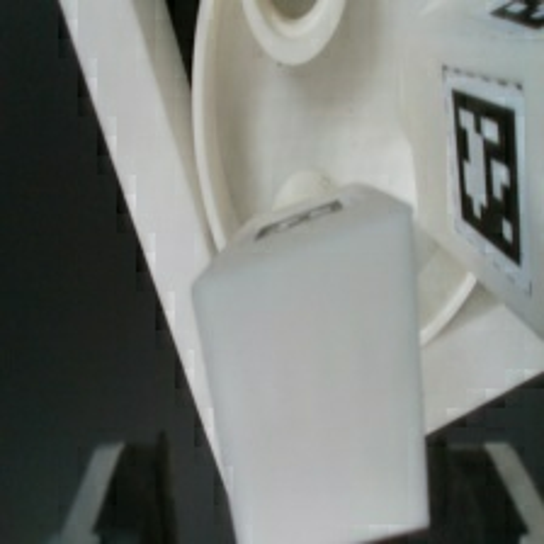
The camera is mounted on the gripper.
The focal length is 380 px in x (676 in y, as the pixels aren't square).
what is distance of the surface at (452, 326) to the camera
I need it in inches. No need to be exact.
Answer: 5
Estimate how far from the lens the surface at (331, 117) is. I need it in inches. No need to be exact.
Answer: 5
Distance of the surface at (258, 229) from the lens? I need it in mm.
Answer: 95
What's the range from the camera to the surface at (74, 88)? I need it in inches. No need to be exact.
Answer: 6
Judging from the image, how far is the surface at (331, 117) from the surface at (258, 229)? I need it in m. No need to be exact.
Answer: 0.06
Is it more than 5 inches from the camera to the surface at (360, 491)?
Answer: no
